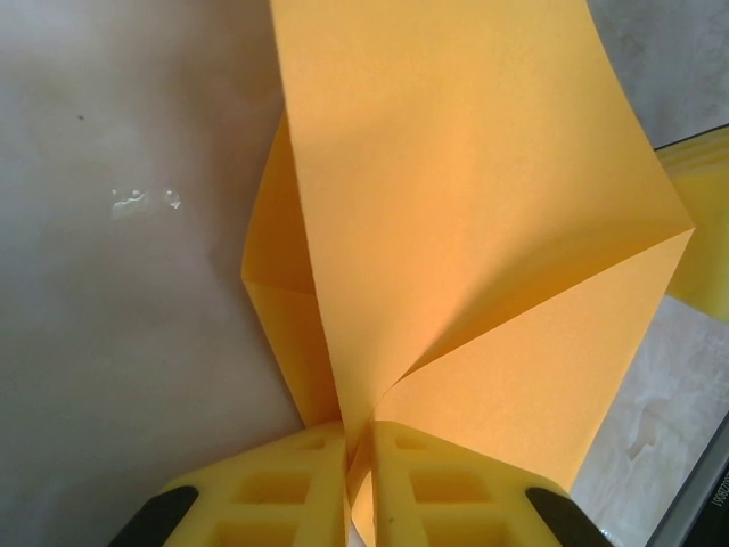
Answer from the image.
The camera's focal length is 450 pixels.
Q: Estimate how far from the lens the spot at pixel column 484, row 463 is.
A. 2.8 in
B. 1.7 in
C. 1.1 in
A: A
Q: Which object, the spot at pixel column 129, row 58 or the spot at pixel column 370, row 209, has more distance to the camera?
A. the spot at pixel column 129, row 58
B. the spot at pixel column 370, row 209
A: B
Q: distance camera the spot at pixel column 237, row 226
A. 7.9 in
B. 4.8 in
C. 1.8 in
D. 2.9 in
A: D
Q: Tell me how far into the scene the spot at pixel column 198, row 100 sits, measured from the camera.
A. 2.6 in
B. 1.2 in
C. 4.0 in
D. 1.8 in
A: A
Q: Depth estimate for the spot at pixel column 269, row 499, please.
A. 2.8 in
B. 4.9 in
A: A
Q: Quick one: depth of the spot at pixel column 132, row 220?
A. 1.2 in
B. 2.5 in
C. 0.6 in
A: B
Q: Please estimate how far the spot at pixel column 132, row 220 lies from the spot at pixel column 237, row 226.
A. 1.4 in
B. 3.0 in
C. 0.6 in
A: C
